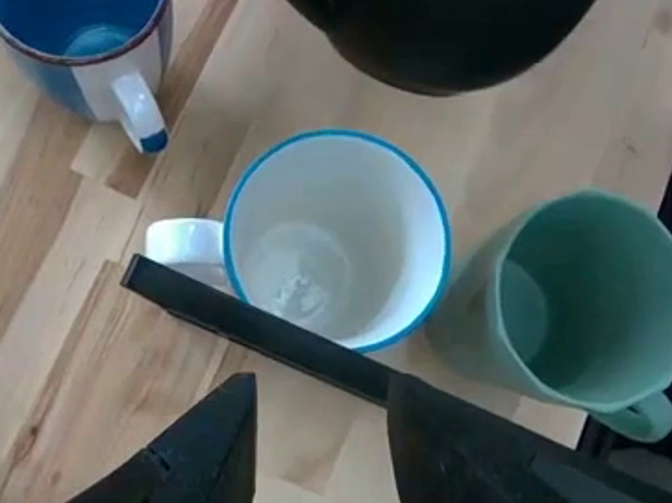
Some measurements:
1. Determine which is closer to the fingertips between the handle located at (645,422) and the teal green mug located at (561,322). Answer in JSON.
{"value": "handle"}
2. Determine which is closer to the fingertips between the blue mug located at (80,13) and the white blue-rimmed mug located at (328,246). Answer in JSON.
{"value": "white blue-rimmed mug"}
